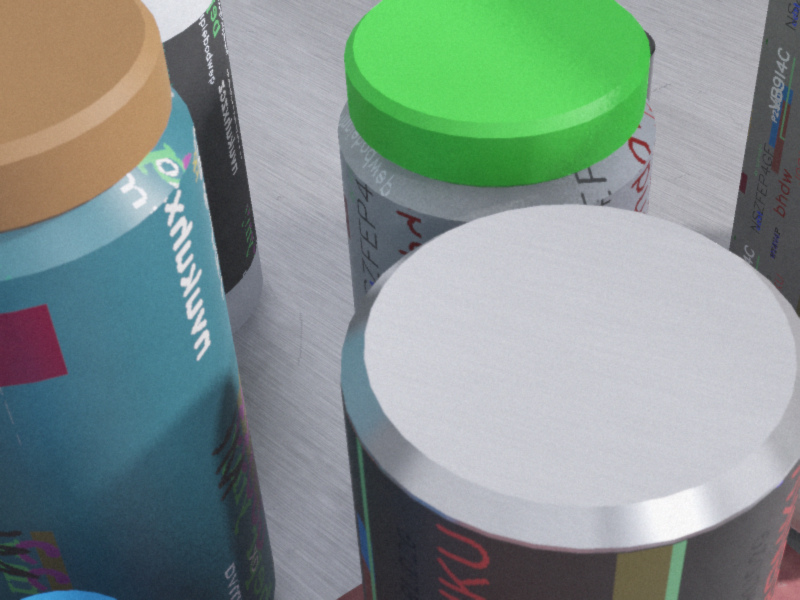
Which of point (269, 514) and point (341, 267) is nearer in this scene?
point (269, 514)

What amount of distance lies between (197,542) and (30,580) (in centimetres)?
3.1

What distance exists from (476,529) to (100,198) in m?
0.075

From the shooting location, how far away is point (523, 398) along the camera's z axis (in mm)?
197

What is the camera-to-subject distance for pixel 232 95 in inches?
13.35

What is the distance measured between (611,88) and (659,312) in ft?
0.191

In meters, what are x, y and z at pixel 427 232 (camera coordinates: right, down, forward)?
(0.005, -0.013, 0.260)

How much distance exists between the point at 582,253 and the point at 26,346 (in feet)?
0.296

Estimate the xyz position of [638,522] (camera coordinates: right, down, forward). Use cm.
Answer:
(3.3, 3.0, 18.2)

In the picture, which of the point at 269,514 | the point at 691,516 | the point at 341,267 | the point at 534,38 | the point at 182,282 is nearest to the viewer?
the point at 691,516

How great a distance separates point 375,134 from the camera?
0.258 m

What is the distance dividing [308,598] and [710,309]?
0.446ft

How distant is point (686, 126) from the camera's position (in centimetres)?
43.2

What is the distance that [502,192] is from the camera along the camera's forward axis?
0.833 feet

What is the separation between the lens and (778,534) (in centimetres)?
20.3

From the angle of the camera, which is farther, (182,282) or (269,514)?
(269,514)

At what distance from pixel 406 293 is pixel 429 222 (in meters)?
0.045

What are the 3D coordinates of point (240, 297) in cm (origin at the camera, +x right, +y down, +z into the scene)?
(-4.4, -0.1, 36.7)

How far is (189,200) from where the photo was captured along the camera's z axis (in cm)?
21.5

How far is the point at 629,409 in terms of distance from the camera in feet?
0.638

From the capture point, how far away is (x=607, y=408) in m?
0.195

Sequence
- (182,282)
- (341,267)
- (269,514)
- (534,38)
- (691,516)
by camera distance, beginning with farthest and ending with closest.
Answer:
(341,267)
(269,514)
(534,38)
(182,282)
(691,516)
